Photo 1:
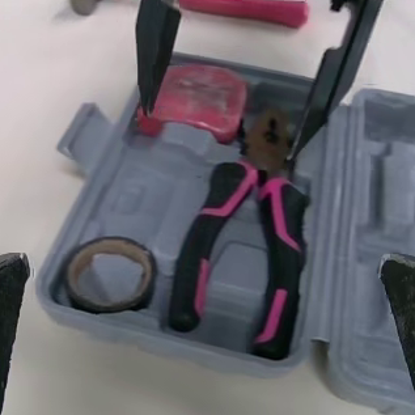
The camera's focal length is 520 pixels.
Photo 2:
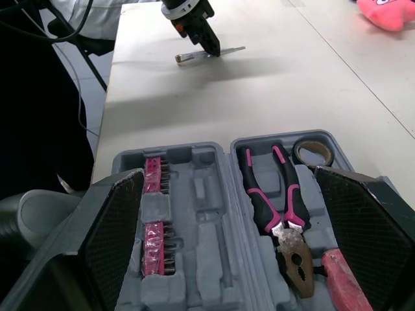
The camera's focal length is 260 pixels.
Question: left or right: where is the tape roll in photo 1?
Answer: left

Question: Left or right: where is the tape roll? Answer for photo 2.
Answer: right

